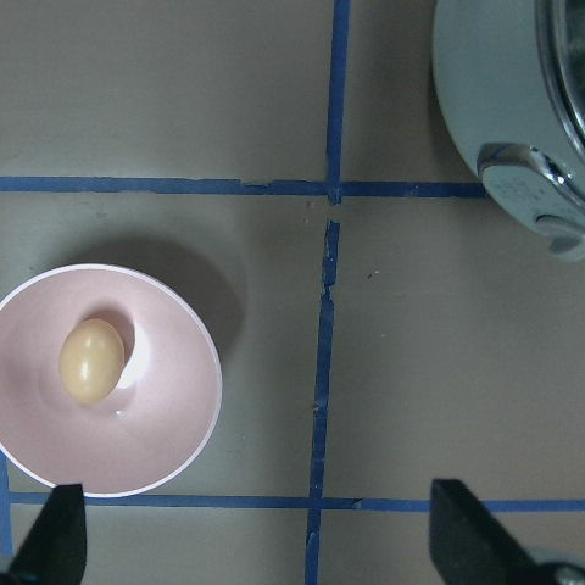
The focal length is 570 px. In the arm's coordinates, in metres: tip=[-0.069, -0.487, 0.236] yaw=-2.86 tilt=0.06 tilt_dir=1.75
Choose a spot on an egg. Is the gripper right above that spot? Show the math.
Egg: pixel (93, 347)
Going straight down, the gripper lands at: (231, 314)
Error right in the picture ~ -0.090 m
Error up in the picture ~ -0.012 m
Picture right, in the arm's axes = (cos(yaw), sin(yaw)) = (cos(-2.86), sin(-2.86)) = (-0.961, -0.278)
Picture up, in the arm's axes = (-sin(yaw), cos(yaw)) = (0.278, -0.961)
Move = error right * picture right + error up * picture up = -0.090 * (-0.961, -0.278) + (-0.012) * (0.278, -0.961) = (0.083, 0.037) m
Target = tip + move = (-0.069, -0.487) + (0.083, 0.037) = (0.014, -0.450) m
Length of the move = sqrt(0.083**2 + 0.037**2) = 0.091 m
Lined up (within 0.02 m)? 0.091 >= 0.02, so no
